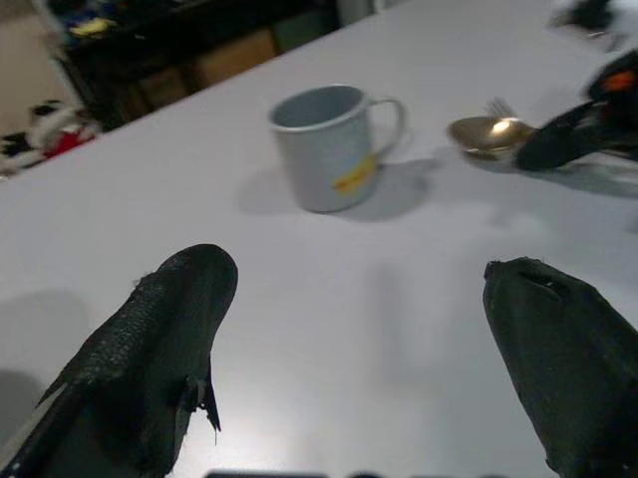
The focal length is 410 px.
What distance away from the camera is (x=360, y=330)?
0.247 m

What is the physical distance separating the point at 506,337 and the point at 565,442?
0.95 inches

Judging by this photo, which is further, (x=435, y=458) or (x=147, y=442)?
(x=435, y=458)

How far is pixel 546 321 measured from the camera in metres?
0.076

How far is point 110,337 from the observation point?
0.062 meters

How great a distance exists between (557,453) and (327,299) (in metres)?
0.201

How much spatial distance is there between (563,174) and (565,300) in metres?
0.282

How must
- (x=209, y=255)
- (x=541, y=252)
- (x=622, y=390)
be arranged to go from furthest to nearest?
(x=541, y=252) → (x=209, y=255) → (x=622, y=390)

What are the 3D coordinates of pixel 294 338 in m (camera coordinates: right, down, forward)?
(-0.017, 0.061, 0.253)

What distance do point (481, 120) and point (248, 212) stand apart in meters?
0.222

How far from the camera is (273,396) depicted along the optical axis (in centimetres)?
22.7

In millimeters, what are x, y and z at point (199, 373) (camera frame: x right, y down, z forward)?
(-25, 27, 82)

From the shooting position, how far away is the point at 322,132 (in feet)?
0.949

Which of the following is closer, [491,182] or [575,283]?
[575,283]

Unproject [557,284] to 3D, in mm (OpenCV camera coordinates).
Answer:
(45, 8, 77)

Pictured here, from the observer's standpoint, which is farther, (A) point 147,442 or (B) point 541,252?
(B) point 541,252

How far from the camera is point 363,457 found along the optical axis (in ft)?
0.633

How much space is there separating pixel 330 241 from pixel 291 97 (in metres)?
0.129

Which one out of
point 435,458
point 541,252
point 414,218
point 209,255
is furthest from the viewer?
point 414,218

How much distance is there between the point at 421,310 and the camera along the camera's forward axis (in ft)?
0.811

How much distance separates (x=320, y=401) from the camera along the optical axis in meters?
0.219

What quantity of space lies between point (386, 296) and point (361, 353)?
0.143 feet

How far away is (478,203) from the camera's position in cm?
30.8
